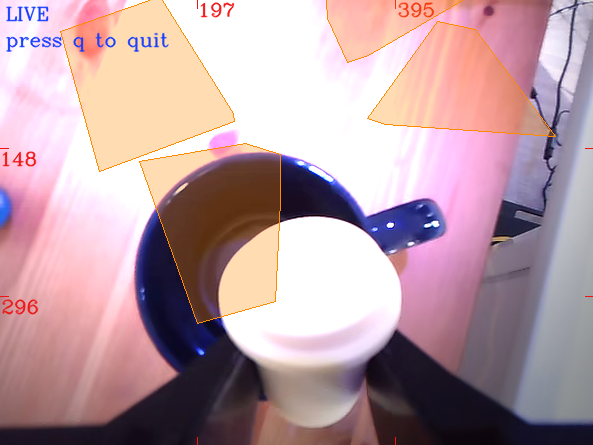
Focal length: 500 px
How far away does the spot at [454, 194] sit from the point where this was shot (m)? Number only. 0.271
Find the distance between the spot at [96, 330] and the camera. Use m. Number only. 0.255
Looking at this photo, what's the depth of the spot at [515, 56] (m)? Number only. 0.281
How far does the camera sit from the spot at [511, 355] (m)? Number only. 0.259
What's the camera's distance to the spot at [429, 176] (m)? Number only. 0.272
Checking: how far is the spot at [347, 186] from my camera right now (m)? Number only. 0.269
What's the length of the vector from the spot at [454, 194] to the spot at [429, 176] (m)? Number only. 0.016
